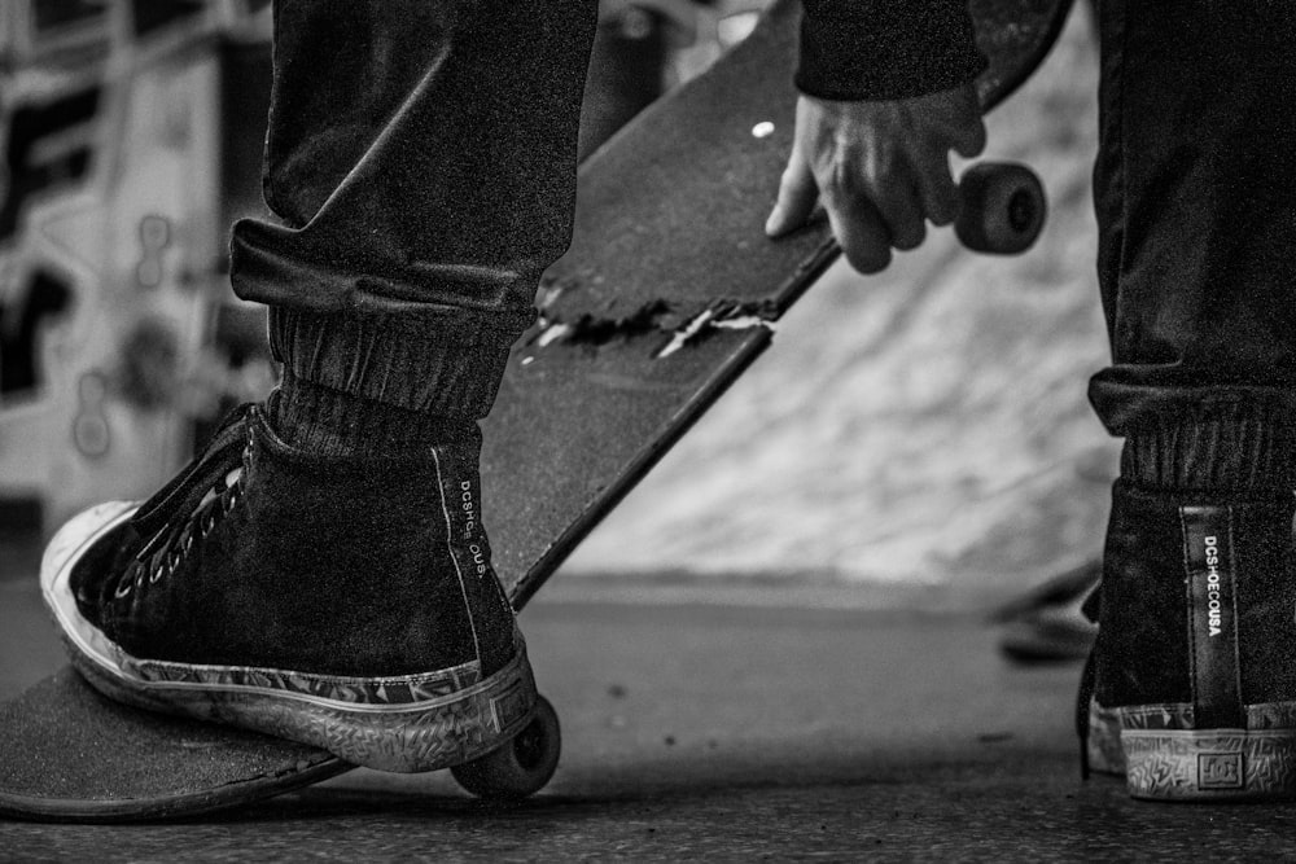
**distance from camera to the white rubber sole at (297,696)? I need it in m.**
About 1.40 m

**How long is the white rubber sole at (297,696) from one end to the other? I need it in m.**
About 0.27 m

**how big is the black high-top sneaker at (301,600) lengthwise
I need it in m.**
About 0.28 m

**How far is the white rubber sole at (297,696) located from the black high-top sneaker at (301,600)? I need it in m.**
About 0.05 m

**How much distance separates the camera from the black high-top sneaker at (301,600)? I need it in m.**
About 1.40 m

